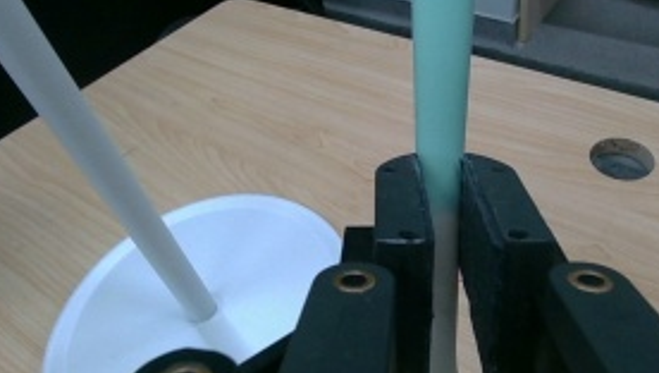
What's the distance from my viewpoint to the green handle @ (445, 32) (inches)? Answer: ~3.3 inches
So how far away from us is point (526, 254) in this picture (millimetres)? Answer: ~73 millimetres
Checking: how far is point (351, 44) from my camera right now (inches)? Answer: ~23.2 inches
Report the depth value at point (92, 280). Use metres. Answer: ~0.407 metres
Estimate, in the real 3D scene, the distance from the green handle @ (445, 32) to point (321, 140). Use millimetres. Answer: ~401 millimetres
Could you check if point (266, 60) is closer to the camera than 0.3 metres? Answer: No
